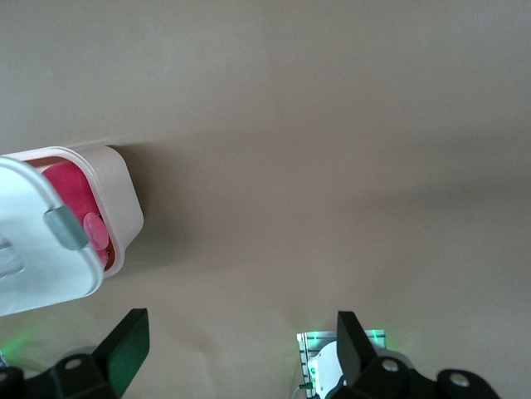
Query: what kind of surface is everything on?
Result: a plain beige-grey surface
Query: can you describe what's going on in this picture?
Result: a white plastic container sits at the left on a plain surface, with a pale lid partly covering it and something bright pink inside. black gripper parts poke in along the bottom edge, and there's a small whitish object with green-lit edges near one of them. the rest of the surface is empty.
Query: For alignment with the lid @ x=33, y=258, is a left correction of the hand required? Reply YES or NO.
Result: YES
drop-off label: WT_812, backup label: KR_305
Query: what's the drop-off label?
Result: the drop-off label is WT_812.
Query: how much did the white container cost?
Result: there's no way to tell the price from the photo.
Query: Depth to the lid @ x=33, y=258, please. [centimetres] Number only.
Result: 42.5
